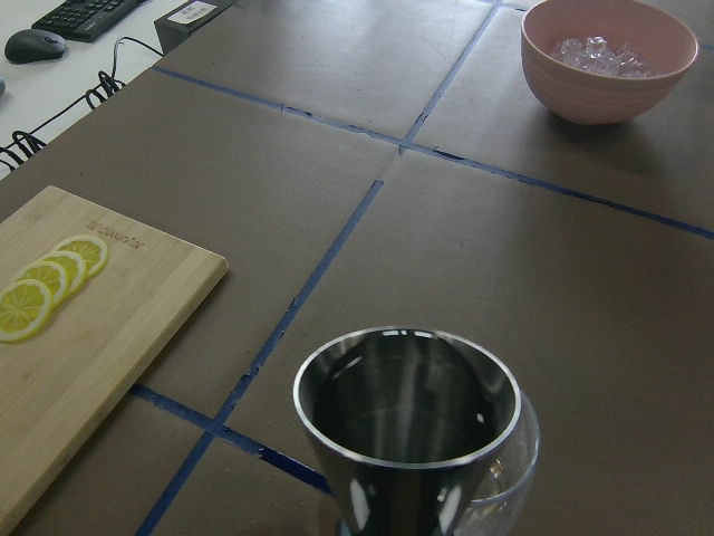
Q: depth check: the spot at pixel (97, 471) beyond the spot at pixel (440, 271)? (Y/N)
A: N
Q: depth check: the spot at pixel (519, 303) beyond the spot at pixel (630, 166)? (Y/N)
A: N
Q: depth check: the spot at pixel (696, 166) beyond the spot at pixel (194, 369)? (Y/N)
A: Y
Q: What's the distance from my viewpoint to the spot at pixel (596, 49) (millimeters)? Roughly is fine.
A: 664 mm
